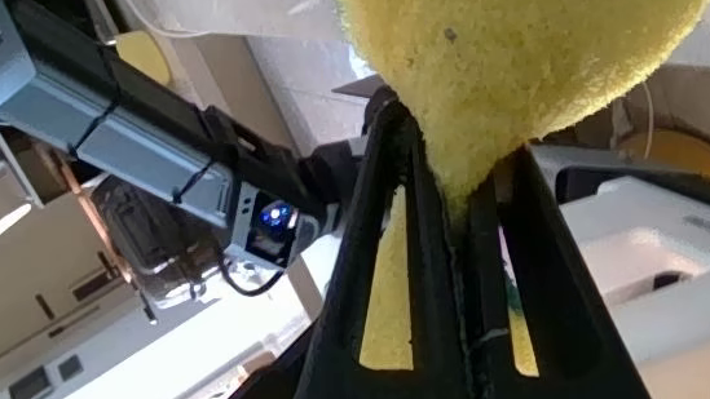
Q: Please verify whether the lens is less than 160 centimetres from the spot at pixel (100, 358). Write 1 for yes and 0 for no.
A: 0
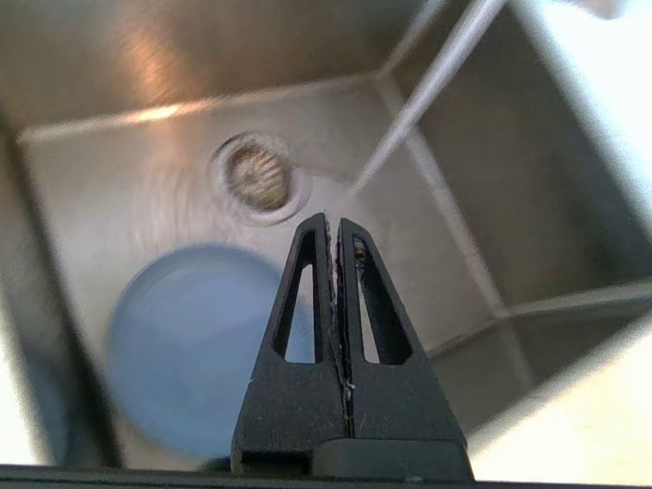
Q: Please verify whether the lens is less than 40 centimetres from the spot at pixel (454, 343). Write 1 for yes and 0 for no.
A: 0
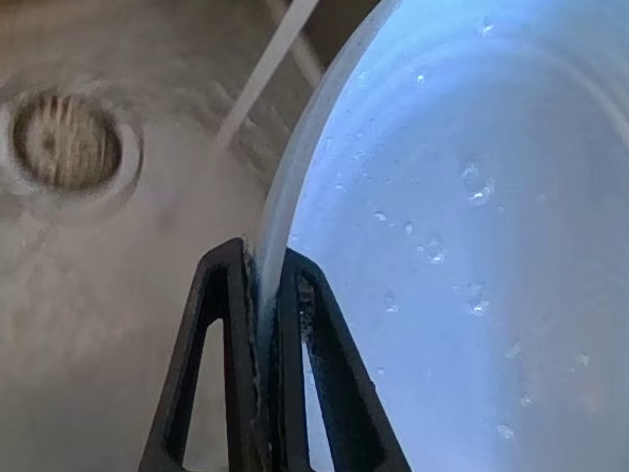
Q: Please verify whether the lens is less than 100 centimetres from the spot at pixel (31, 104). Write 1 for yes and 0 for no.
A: 1
